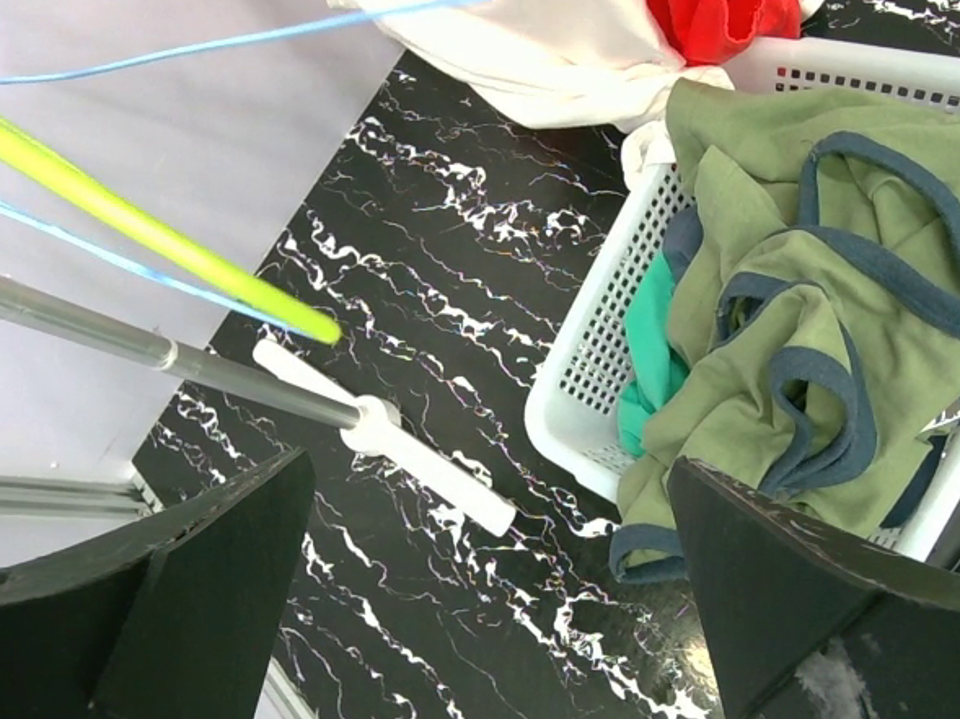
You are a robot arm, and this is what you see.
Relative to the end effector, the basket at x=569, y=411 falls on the right.
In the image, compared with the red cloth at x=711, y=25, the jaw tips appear lower.
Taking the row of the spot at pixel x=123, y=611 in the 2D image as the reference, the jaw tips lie above it.
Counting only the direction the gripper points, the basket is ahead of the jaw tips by 22.2 centimetres.
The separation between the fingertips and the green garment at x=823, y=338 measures 22.8 centimetres.
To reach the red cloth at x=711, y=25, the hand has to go right.
